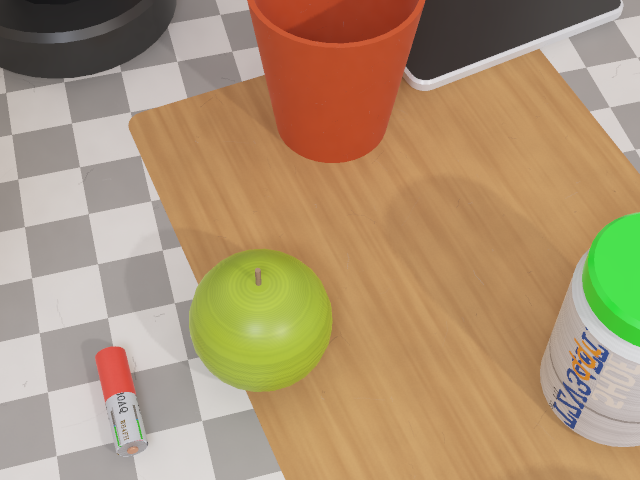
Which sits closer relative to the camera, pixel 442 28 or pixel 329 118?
pixel 329 118

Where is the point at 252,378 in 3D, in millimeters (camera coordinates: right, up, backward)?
(-29, -60, -451)

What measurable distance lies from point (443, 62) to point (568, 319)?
0.718ft

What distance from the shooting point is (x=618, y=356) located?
41.1cm

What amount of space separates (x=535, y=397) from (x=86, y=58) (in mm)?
309

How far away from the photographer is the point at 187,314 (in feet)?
1.674

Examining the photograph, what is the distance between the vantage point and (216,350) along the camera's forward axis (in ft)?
1.474

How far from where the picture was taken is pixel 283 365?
0.449 meters

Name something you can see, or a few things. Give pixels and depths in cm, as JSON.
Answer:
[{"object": "phone", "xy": [493, 34], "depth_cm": 61.7}, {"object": "cup", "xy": [334, 79], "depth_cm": 50.2}]

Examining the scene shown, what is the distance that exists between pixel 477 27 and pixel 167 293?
0.820 feet

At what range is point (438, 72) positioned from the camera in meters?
0.598

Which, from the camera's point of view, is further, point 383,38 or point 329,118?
point 329,118

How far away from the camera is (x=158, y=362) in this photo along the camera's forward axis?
0.494 m

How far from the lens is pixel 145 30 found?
1.975ft

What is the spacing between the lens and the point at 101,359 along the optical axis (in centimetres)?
48.0

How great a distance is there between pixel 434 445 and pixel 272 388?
0.256 ft

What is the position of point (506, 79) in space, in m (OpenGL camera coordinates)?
(0.108, 0.093, -0.607)

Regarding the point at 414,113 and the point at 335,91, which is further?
the point at 414,113
